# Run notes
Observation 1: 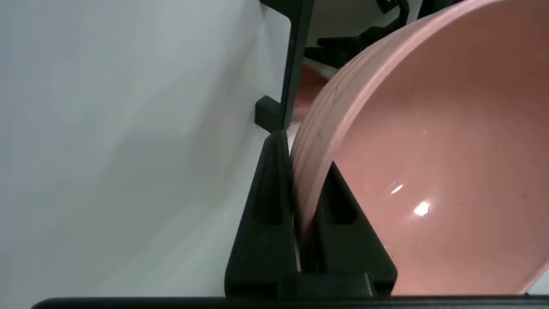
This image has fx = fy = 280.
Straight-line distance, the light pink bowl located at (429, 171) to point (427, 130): 0.026 m.
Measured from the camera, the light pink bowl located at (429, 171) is 0.168 m away.
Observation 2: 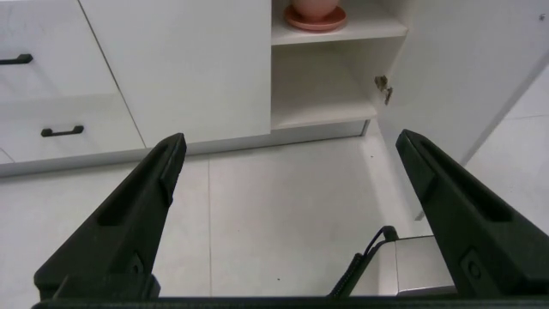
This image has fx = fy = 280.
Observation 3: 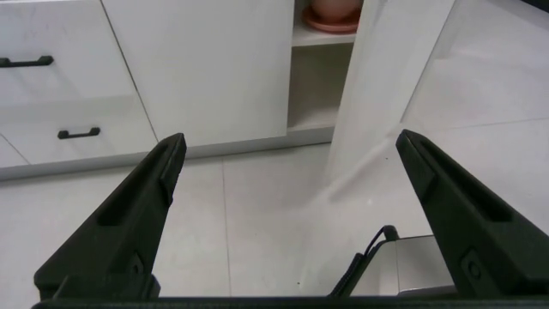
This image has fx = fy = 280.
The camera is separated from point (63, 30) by 0.572 m.
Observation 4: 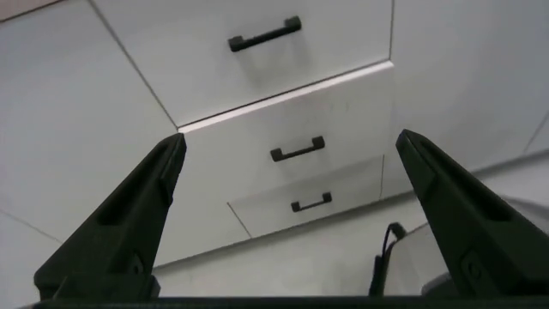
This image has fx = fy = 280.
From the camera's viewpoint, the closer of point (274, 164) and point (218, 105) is point (218, 105).
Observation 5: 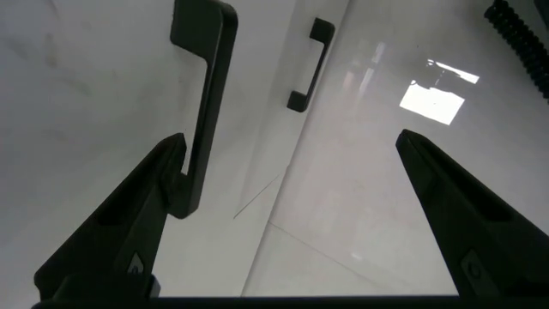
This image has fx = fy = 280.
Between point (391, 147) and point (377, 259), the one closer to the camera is point (391, 147).
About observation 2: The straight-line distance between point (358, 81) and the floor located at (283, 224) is 0.590 m.
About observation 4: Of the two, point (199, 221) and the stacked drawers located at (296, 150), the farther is point (199, 221).
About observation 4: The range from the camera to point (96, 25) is 0.351 m.
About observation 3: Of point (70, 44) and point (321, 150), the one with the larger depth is point (321, 150).
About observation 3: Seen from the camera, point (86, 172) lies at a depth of 0.915 m.
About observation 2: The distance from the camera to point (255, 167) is 0.929 m.
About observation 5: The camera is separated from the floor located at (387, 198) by 0.532 m.
